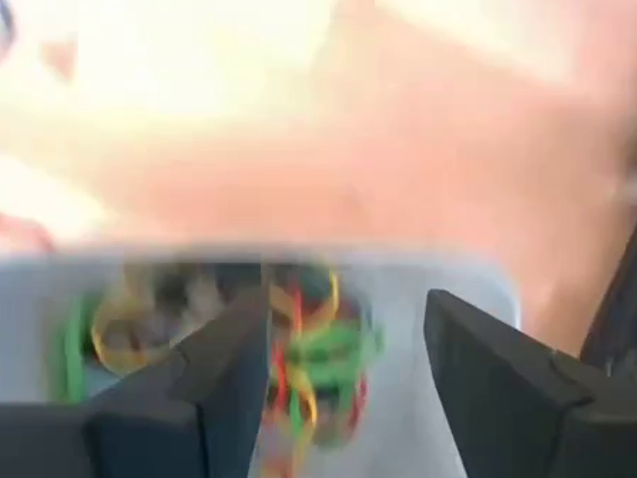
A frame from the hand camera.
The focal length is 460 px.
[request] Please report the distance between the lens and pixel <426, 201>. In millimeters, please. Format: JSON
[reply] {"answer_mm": 240}
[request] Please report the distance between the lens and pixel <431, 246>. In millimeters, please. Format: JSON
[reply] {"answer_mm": 244}
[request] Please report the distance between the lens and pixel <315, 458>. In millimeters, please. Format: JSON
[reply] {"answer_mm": 243}
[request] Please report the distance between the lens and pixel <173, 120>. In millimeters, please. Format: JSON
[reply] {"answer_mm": 213}
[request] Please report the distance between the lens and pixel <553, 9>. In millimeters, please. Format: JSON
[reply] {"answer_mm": 236}
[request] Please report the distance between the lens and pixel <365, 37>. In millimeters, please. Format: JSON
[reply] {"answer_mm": 223}
